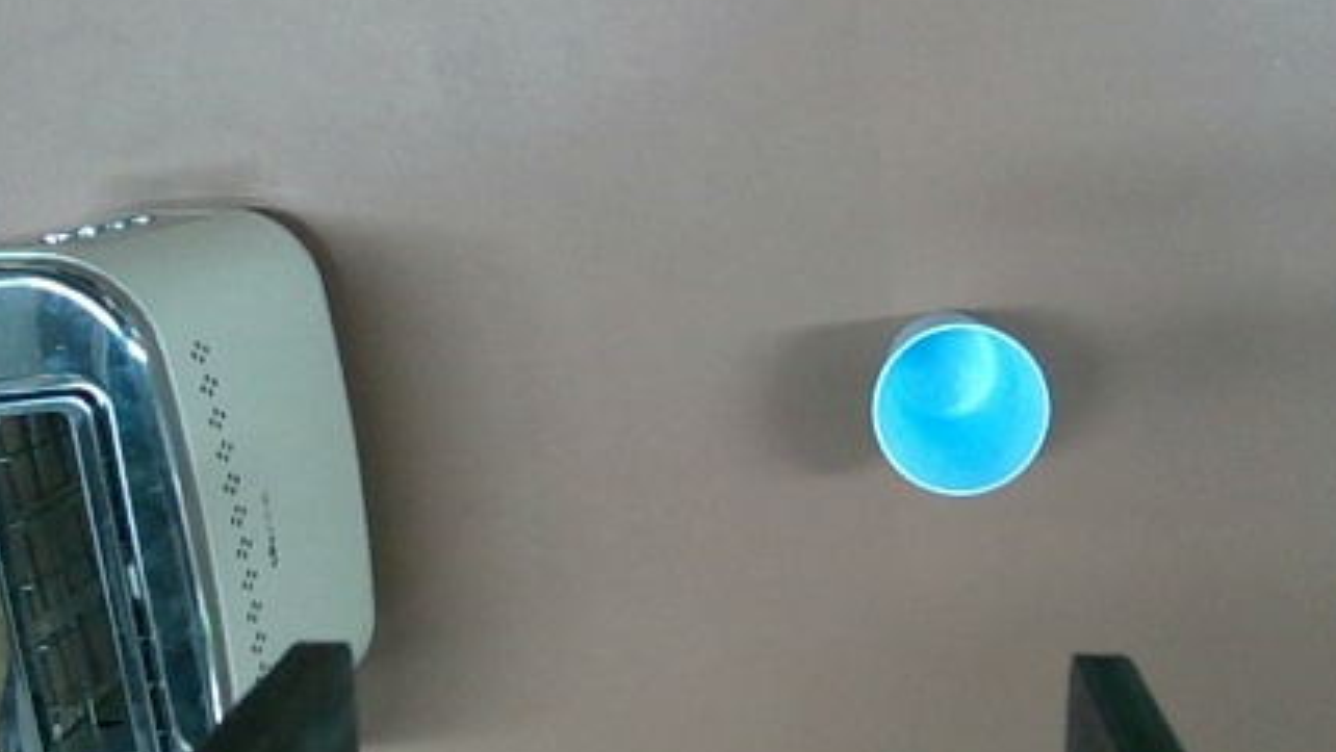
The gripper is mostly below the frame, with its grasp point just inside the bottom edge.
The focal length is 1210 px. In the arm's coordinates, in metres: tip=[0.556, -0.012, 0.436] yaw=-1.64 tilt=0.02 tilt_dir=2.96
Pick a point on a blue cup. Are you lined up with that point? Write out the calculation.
Blue cup: at (962, 397)
Going straight down, the gripper lands at: (772, 290)
Offset right in the image: about 0.094 m
Offset up in the image: about -0.055 m
Image right, in the arm's axes = (cos(yaw), sin(yaw)) = (cos(-1.64), sin(-1.64)) = (-0.069, -0.998)
Image up, in the arm's axes = (-sin(yaw), cos(yaw)) = (0.998, -0.069)
Move = offset right * image right + offset up * image up = 0.094 * (-0.069, -0.998) + (-0.055) * (0.998, -0.069) = (-0.061, -0.090) m
Goal = tip + move = (0.556, -0.012) + (-0.061, -0.090) = (0.495, -0.102) m
Distance to move = sqrt((-0.061)^2 + (-0.090)^2) = 0.109 m
Lined up (within 0.02 m)? 0.109 >= 0.02, so no
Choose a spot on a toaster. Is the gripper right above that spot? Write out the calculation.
Toaster: at (117, 388)
Going straight down, the gripper lands at: (772, 290)
Offset right in the image: about -0.232 m
Offset up in the image: about -0.007 m
Image right, in the arm's axes = (cos(yaw), sin(yaw)) = (cos(-1.64), sin(-1.64)) = (-0.069, -0.998)
Image up, in the arm's axes = (-sin(yaw), cos(yaw)) = (0.998, -0.069)
Move = offset right * image right + offset up * image up = -0.232 * (-0.069, -0.998) + (-0.007) * (0.998, -0.069) = (0.009, 0.232) m
Goal = tip + move = (0.556, -0.012) + (0.009, 0.232) = (0.565, 0.220) m
Distance to move = sqrt(0.009^2 + 0.232^2) = 0.232 m
Lined up (within 0.02 m)? 0.232 >= 0.02, so no
